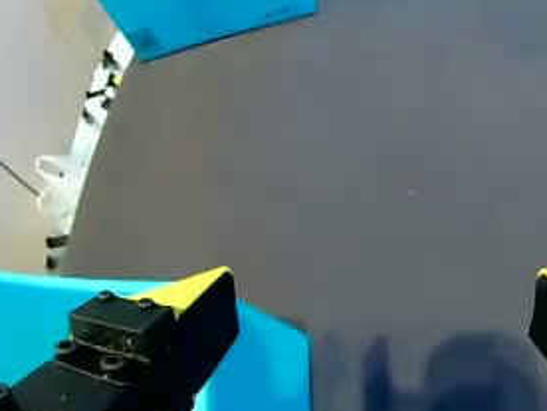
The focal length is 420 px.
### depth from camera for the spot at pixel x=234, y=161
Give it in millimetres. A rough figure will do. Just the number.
454

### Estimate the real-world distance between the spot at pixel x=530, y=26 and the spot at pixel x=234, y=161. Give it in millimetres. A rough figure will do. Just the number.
368

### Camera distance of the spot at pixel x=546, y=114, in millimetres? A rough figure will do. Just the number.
325

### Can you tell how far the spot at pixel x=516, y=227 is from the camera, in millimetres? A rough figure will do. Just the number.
298

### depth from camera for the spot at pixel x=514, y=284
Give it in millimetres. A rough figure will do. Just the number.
281

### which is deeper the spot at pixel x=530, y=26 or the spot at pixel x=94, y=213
spot at pixel x=94, y=213

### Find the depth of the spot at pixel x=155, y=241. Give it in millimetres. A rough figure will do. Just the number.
450

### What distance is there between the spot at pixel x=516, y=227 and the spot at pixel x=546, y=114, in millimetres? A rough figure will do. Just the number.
123

